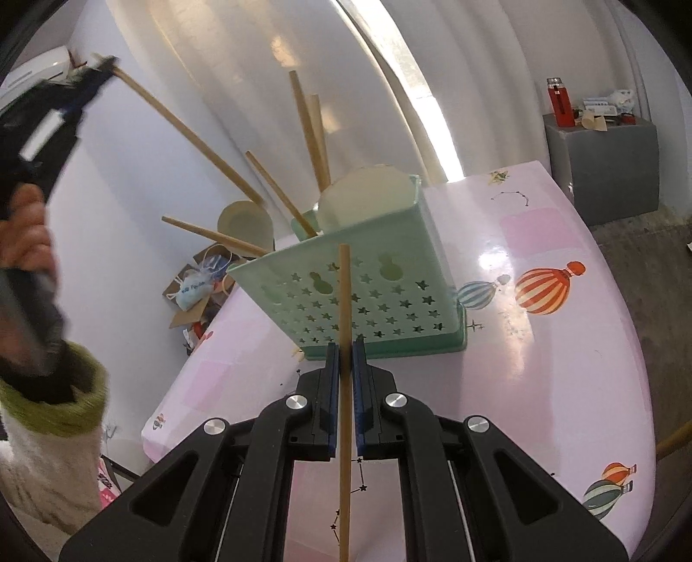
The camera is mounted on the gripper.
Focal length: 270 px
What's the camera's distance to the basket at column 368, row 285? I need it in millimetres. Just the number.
189

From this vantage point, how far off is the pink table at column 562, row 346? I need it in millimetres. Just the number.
154

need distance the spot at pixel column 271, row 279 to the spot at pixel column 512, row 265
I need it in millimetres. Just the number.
243

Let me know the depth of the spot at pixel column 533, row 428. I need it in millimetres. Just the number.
127

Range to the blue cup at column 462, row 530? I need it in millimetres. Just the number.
No blue cup in view

